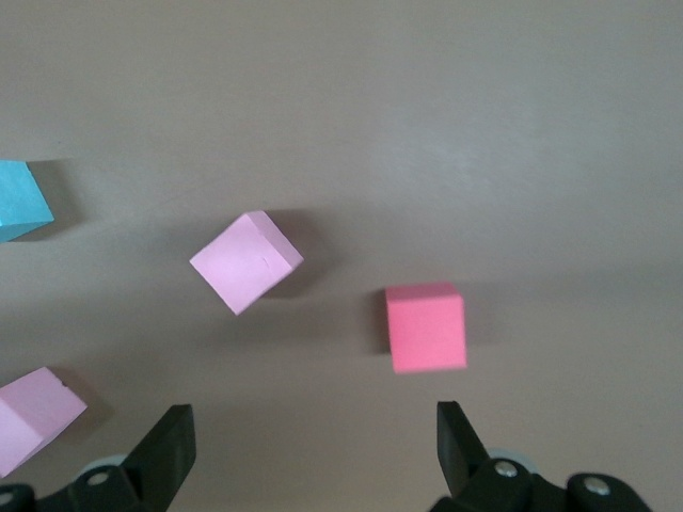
Input: How far are the pincers' tips from the matte purple foam cube at (38, 405) in mm? Just the number.
Output: 371
Input: How far to go forward till I'm level with the light blue cube at (25, 210) in mm? Just the number.
Output: 221
Input: What's the approach-axis offset to the pink block at (250, 256) from the fingertips in mm? Just the number.
Output: 172
Input: Figure out whether the light blue cube at (25, 210) lies left or right of the hand.
Output: left
